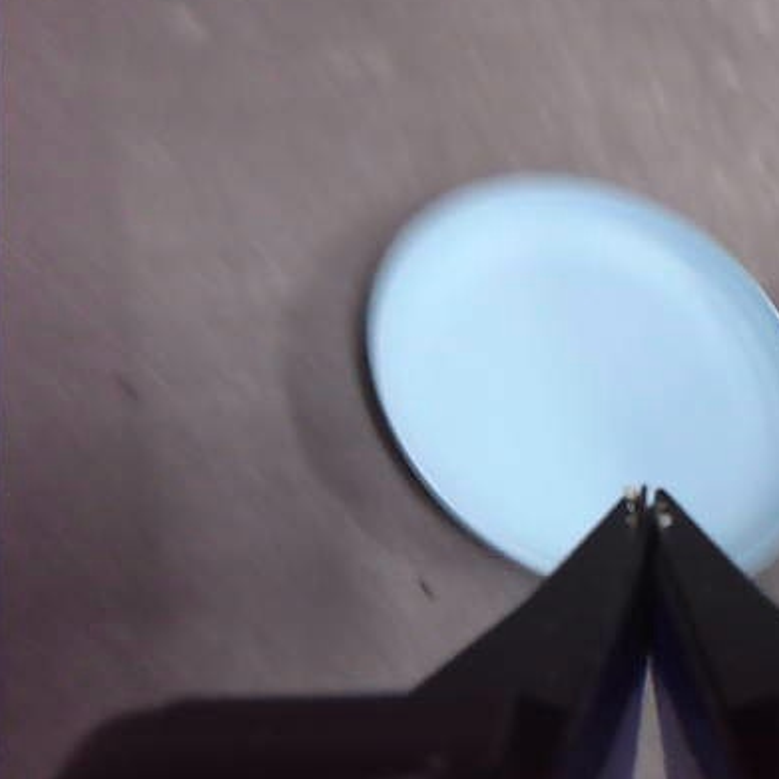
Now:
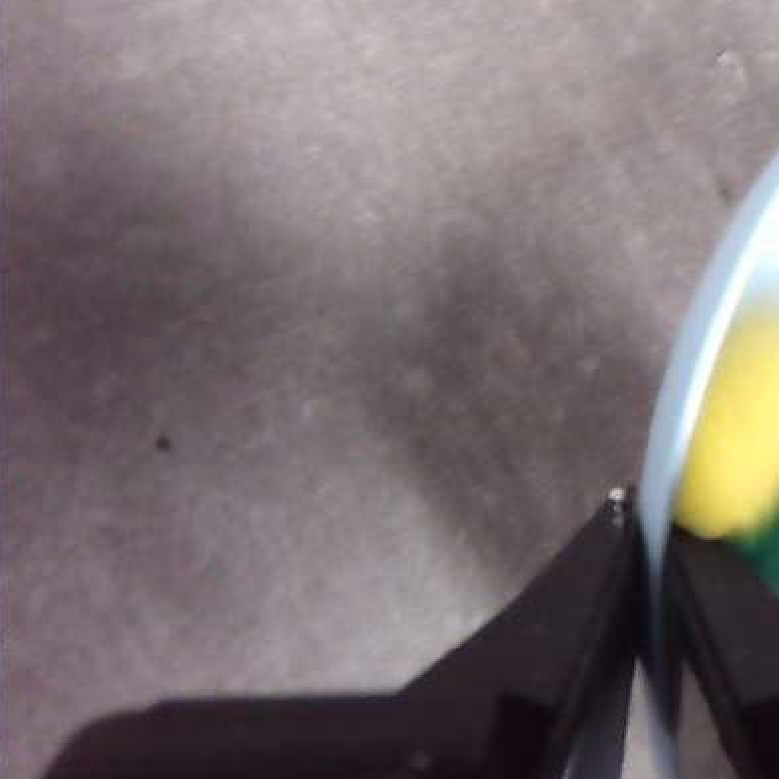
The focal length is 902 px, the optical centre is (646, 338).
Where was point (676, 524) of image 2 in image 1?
on the gripper
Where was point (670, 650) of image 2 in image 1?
on the gripper
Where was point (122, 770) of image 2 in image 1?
on the gripper
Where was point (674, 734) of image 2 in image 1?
on the gripper
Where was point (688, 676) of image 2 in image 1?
on the gripper
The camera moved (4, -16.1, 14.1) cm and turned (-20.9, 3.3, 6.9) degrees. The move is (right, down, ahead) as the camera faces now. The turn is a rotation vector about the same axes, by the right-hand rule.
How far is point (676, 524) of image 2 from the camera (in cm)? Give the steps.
In image 1: it moves with the camera, so can't triangulate
Depth ≈ 11.5 cm
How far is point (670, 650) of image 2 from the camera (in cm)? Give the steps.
In image 1: it moves with the camera, so can't triangulate
Depth ≈ 10.7 cm
